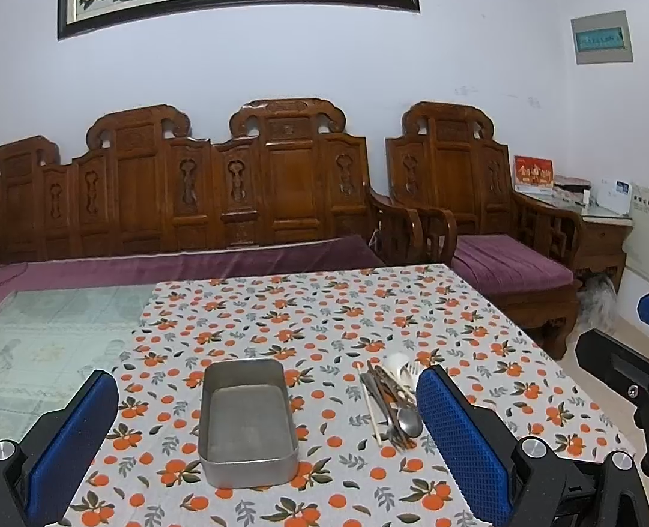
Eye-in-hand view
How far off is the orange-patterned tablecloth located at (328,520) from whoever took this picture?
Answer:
About 350 mm
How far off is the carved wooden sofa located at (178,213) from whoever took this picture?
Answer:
About 1543 mm
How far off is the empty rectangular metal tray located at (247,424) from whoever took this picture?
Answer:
About 491 mm
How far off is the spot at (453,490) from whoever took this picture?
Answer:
About 383 mm
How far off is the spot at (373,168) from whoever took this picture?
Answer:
About 1719 mm
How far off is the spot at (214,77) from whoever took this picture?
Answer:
About 1475 mm
